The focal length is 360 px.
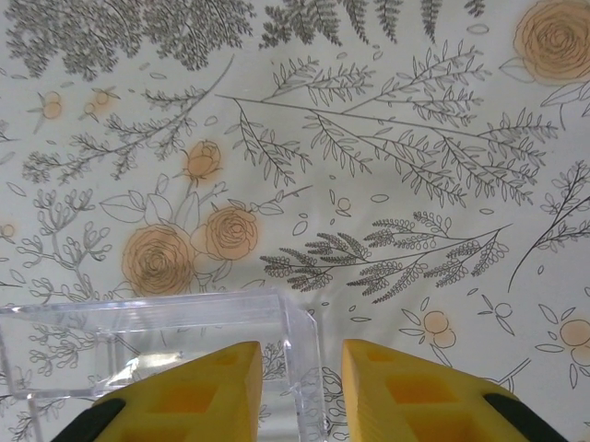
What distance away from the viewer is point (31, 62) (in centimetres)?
19.8

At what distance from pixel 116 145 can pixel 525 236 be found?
20.4 centimetres

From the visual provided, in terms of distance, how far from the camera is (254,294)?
6.65 inches

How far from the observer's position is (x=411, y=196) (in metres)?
0.17

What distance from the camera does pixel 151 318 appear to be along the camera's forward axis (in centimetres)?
17.7

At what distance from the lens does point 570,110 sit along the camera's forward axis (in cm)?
15.8

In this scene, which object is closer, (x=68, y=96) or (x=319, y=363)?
(x=319, y=363)

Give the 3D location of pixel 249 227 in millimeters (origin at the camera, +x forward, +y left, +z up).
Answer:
(176, 24, -4)

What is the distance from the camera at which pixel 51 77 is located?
0.20m

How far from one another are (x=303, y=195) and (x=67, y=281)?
13.3cm

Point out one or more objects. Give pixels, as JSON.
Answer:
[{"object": "clear plastic box", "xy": [138, 313]}]

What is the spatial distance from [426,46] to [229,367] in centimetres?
16.4

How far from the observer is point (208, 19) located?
184 mm

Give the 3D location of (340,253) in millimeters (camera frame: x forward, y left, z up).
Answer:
(169, -20, -15)

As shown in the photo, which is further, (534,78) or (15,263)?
(15,263)

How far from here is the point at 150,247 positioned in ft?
0.60

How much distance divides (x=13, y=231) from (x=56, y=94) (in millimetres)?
79
